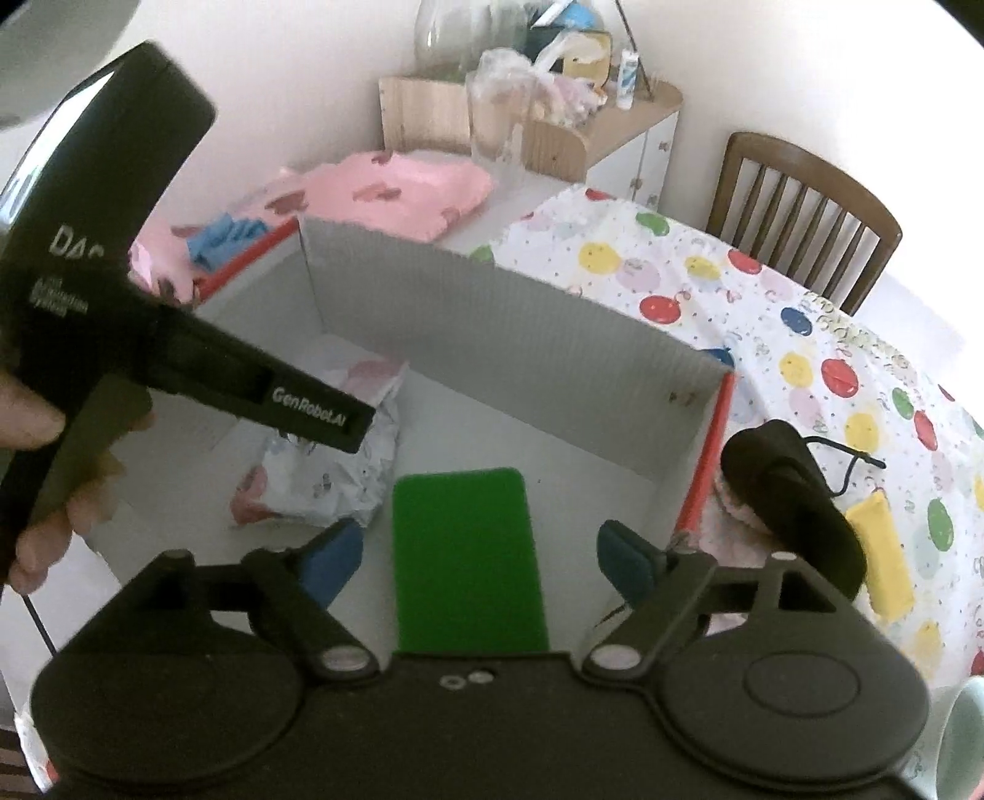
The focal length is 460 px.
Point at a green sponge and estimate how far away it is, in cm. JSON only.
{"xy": [469, 596], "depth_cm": 20.0}
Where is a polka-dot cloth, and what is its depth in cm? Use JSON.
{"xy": [811, 368], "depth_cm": 33.3}
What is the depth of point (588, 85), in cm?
61.6
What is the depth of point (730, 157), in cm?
78.9
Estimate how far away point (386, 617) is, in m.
0.223
